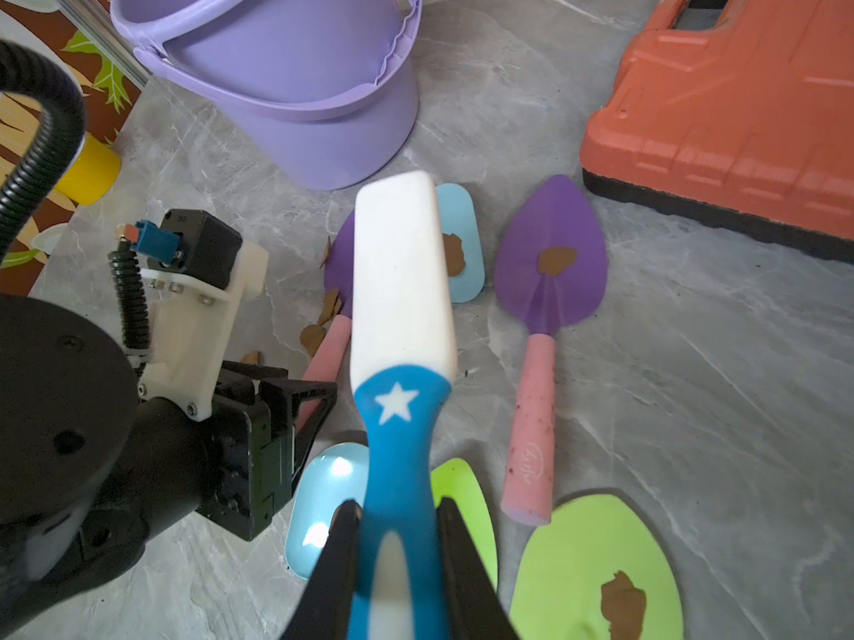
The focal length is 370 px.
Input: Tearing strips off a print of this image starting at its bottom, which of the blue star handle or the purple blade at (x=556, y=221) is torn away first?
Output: the blue star handle
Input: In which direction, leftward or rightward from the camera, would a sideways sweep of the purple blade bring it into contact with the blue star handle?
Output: leftward
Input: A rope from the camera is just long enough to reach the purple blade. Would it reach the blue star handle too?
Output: yes
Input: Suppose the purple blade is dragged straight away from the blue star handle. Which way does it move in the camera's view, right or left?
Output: right
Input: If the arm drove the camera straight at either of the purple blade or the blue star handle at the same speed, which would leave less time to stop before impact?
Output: the blue star handle
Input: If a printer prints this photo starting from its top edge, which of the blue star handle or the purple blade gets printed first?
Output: the purple blade
